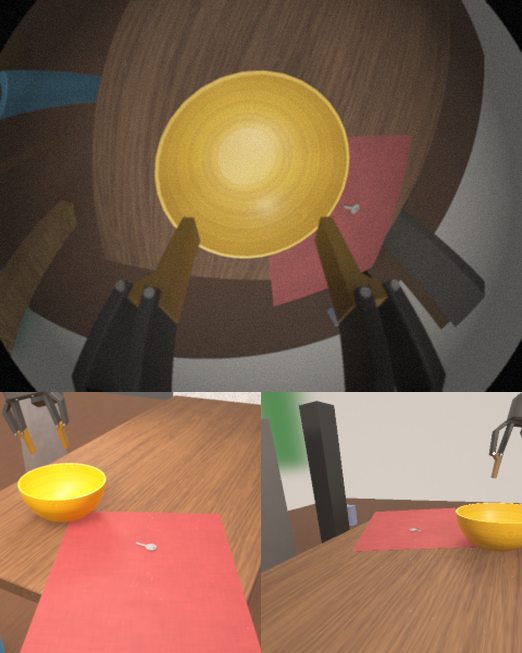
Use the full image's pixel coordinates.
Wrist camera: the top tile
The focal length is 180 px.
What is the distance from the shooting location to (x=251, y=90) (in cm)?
16.1

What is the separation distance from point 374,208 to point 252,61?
364 millimetres

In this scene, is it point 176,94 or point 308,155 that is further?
point 308,155

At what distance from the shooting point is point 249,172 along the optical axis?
241mm

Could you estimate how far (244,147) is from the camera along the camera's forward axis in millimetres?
224

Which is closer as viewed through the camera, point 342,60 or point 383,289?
point 383,289

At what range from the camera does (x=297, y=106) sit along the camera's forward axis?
177 mm

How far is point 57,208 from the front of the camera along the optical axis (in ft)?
2.402

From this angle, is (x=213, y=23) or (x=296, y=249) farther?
(x=296, y=249)

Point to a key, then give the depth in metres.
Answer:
(353, 207), 0.327 metres

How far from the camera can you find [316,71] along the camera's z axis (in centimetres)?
19.9

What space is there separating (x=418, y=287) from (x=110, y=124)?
2.875m

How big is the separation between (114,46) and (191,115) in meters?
0.159

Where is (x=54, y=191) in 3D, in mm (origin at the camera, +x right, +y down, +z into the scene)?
(-1570, -34, 771)

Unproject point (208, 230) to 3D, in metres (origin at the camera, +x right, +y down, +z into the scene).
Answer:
(-0.060, 0.040, 0.204)

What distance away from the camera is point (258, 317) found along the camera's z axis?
2098 mm

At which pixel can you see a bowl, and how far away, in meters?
[252, 163], 0.237 meters

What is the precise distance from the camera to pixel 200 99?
134mm

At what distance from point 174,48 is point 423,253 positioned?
1645mm
